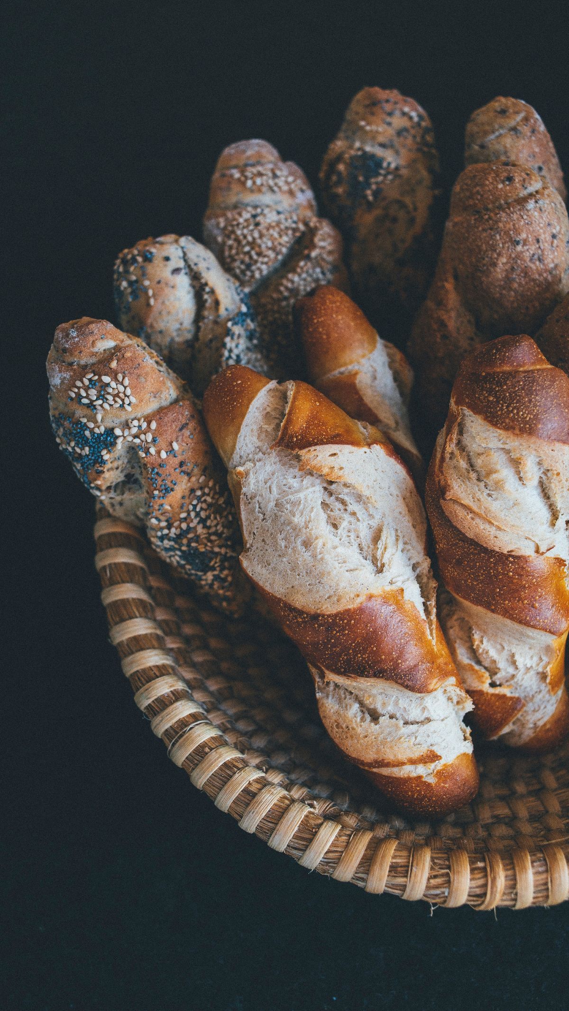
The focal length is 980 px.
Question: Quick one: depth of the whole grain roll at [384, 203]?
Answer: The whole grain roll at [384, 203] lies at roughly 17.8in from the camera.

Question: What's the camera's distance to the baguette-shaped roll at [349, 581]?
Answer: The range from the camera to the baguette-shaped roll at [349, 581] is 14.0in.

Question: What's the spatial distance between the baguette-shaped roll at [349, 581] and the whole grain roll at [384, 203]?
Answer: The estimated distance from the whole grain roll at [384, 203] to the baguette-shaped roll at [349, 581] is 7.6in.

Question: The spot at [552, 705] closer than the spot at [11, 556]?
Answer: Yep.

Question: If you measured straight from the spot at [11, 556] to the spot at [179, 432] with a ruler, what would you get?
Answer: The segment joining the spot at [11, 556] and the spot at [179, 432] has a length of 6.2in.

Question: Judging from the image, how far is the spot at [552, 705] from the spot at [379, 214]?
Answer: The spot at [552, 705] and the spot at [379, 214] sit about 9.1in from each other.

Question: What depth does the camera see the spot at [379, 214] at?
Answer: In camera coordinates, the spot at [379, 214] has a depth of 17.9in.

